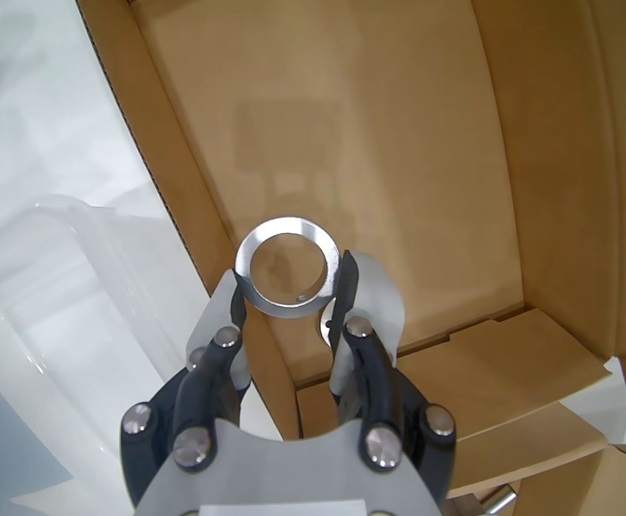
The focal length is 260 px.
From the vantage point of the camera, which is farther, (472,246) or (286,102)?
(472,246)

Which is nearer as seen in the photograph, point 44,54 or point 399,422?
point 399,422

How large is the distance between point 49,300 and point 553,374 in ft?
1.204

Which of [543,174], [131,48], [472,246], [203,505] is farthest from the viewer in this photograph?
[472,246]

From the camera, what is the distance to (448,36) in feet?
0.505

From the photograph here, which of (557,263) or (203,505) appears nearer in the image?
(203,505)

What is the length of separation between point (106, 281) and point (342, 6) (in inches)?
9.71

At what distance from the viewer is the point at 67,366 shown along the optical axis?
7.71 inches

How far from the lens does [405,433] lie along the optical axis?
6.9cm

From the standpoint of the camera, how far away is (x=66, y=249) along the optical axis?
6.79 inches

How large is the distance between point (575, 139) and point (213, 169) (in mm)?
205

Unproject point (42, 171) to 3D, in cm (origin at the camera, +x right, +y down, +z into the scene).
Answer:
(-18.8, -6.0, 15.8)

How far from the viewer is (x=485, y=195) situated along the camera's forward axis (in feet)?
0.605

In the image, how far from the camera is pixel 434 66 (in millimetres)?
159

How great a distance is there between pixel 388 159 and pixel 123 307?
22.3cm

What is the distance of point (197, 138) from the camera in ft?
0.520

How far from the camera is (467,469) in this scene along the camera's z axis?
189 mm

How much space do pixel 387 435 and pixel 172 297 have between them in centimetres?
17.9

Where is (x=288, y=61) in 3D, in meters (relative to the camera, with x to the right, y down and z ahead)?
(-0.015, -0.123, 0.154)

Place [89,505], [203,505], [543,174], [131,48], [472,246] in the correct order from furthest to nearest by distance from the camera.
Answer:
1. [89,505]
2. [472,246]
3. [543,174]
4. [131,48]
5. [203,505]

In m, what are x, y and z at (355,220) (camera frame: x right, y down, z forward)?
(0.031, -0.026, 0.185)

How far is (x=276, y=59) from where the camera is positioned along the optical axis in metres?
0.153
